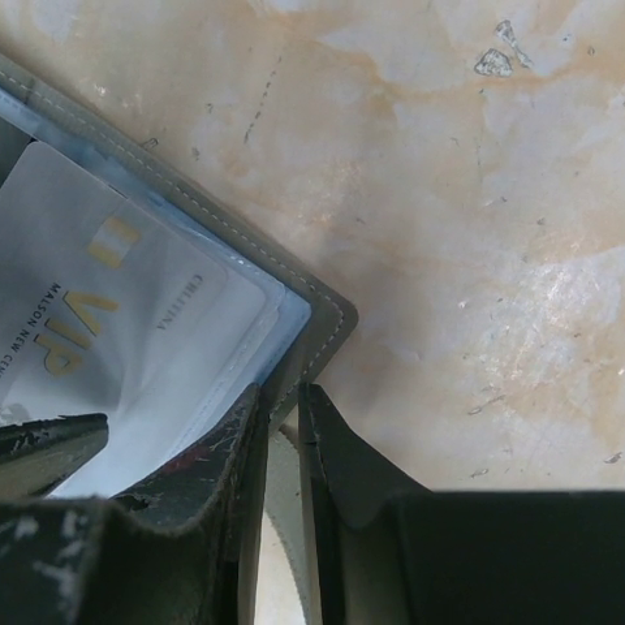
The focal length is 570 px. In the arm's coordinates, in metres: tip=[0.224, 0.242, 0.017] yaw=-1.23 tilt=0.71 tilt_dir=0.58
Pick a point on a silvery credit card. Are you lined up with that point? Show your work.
Silvery credit card: at (73, 305)
Going straight down, the gripper lands at: (284, 392)
Gap right in the image ~ -0.052 m
Gap up in the image ~ 0.024 m
Image right, in the arm's axes = (cos(yaw), sin(yaw)) = (cos(-1.23), sin(-1.23)) = (0.334, -0.942)
Image up, in the arm's axes = (-sin(yaw), cos(yaw)) = (0.942, 0.334)
Move = gap right * image right + gap up * image up = -0.052 * (0.334, -0.942) + 0.024 * (0.942, 0.334) = (0.005, 0.057) m
Goal = tip + move = (0.224, 0.242) + (0.005, 0.057) = (0.229, 0.299) m
Length of the move = sqrt(0.005**2 + 0.057**2) = 0.057 m
Lined up (within 0.02 m)? 0.057 >= 0.02, so no
